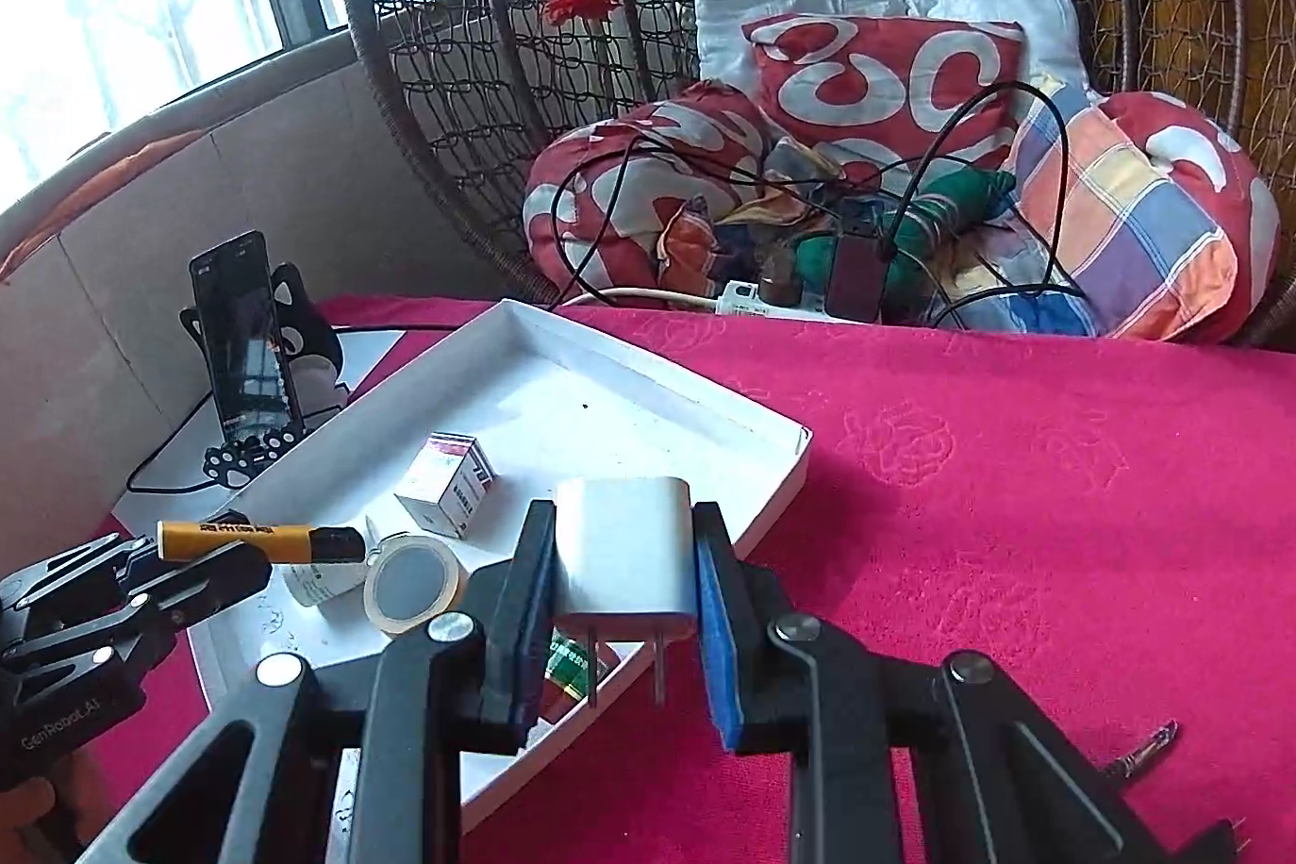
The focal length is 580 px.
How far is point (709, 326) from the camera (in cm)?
40.8
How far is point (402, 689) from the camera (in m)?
0.06
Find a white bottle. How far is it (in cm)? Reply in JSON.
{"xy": [314, 582], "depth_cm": 26.1}
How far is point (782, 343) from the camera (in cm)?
37.7
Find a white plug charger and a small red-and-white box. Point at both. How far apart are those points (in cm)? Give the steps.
White plug charger: at (625, 558), depth ≈ 9.9 cm
Small red-and-white box: at (451, 483), depth ≈ 29.5 cm
Offset across the image ≈ 9.6 cm
Depth offset = 29.5 − 9.9 = 19.6 cm
Straight-line distance = √(offset across the image² + depth offset²) = √(9.6² + 19.6²) = 21.8 cm
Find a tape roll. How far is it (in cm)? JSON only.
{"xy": [413, 582], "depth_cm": 23.6}
